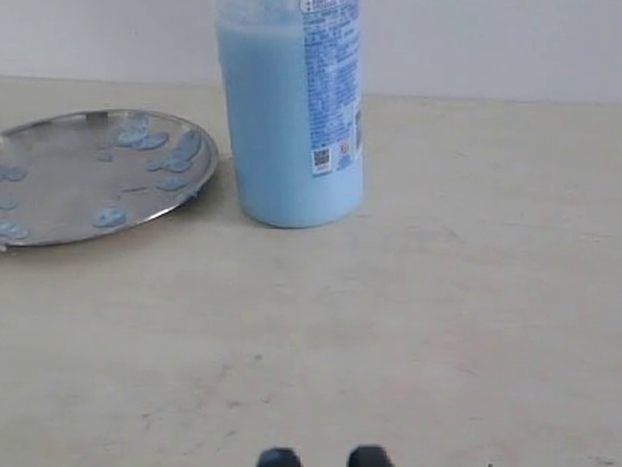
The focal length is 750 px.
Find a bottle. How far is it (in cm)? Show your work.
Position in the image: (295, 117)
Endpoints: (226, 98), (360, 96)
Size in pixels = √((360 − 226)² + (98 − 96)²) = 134 px
Actual size ≈ 8.2 cm
Distance from the camera = focal length × actual size ÷ size in pixels = 750 × 8.2 ÷ 134 = 45.9 cm
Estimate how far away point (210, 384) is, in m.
0.378
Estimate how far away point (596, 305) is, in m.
0.412
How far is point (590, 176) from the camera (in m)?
0.524
